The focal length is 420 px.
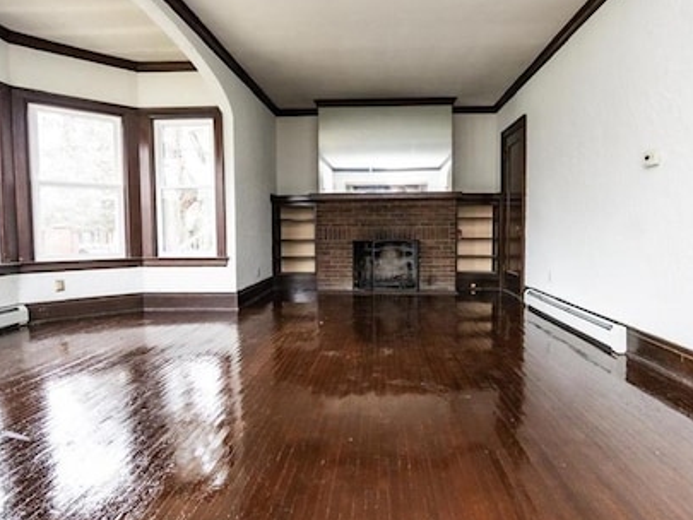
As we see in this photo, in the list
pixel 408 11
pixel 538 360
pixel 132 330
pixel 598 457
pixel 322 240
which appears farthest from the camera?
pixel 322 240

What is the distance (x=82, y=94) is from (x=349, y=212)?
3.63m

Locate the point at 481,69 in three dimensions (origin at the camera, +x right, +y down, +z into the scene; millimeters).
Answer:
(1652, -2316, 4995)

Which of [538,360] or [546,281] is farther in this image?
[546,281]

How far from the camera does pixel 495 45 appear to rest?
4305 mm

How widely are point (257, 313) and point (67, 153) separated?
2708mm

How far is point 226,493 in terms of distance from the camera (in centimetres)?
158

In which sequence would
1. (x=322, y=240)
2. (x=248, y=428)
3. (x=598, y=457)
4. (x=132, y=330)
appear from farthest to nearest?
(x=322, y=240) → (x=132, y=330) → (x=248, y=428) → (x=598, y=457)

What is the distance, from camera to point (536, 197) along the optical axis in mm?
4768

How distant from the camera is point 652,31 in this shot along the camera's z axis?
8.75ft

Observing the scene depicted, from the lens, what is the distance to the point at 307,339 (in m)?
3.81

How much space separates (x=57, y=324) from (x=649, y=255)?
5.39m

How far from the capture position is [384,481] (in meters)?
1.62

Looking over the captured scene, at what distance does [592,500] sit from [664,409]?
1.08m

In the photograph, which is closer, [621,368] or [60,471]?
[60,471]

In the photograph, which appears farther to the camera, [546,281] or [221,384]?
[546,281]

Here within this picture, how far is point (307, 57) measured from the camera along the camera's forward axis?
4701 mm

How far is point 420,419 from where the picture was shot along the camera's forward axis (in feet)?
7.04

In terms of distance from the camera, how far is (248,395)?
251 centimetres

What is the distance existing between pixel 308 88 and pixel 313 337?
3626 mm

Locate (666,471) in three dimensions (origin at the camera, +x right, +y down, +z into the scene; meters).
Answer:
(1.26, 0.83, 1.62)

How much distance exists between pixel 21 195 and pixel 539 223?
5.48 meters

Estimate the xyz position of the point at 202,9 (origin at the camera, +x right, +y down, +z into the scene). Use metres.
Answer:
(-1.24, -2.18, 3.69)
